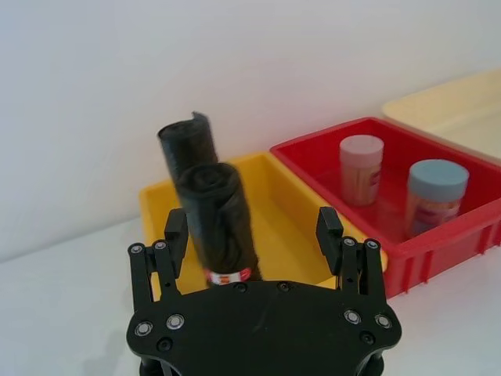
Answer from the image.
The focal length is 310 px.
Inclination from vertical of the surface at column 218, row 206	21°
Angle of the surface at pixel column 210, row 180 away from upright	89°
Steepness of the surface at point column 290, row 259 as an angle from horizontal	0°
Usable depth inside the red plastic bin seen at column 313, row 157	0.069 m
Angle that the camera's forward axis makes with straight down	58°
